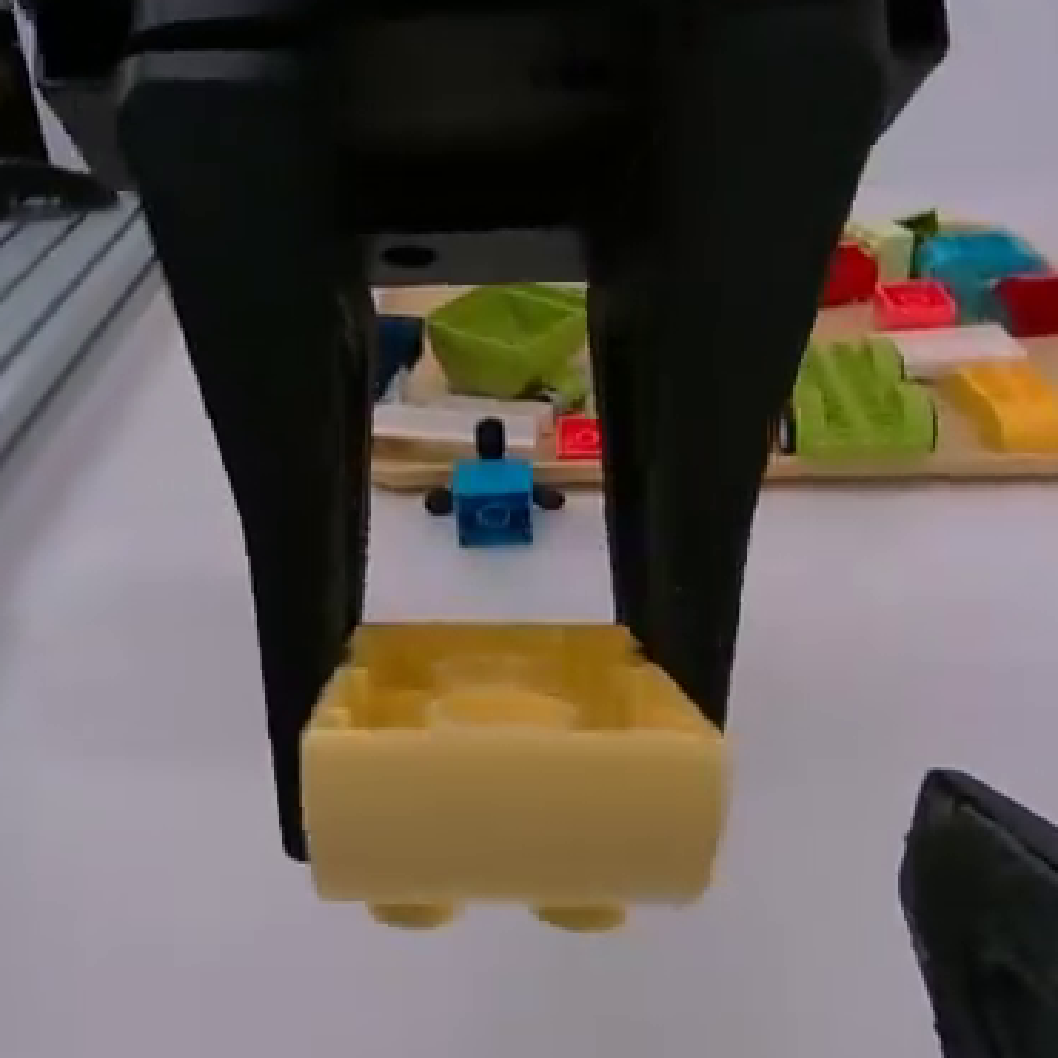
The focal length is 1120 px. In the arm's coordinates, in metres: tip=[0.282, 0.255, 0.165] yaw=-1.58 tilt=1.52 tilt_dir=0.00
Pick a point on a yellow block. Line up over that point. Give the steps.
Yellow block: pixel (517, 817)
Where the gripper would land: (413, 842)
Error right in the picture ≈ 0.009 m
Error up in the picture ≈ -0.006 m (as if seen from straight overhead; perspective puts the point's pixel above the landing spot)
Picture right, in the arm's axes = (cos(yaw), sin(yaw)) = (cos(-1.58), sin(-1.58)) = (-0.009, -1.000)
Picture up, in the arm's axes = (-sin(yaw), cos(yaw)) = (1.000, -0.009)
Move = error right * picture right + error up * picture up = 0.009 * (-0.009, -1.000) + (-0.006) * (1.000, -0.009) = (-0.006, -0.009) m
Target = tip + move = (0.282, 0.255) + (-0.006, -0.009) = (0.276, 0.246) m
Distance to move = sqrt((-0.006)^2 + (-0.009)^2) = 0.011 m
Lined up already (within 0.02 m)? 0.011 < 0.02, so yes
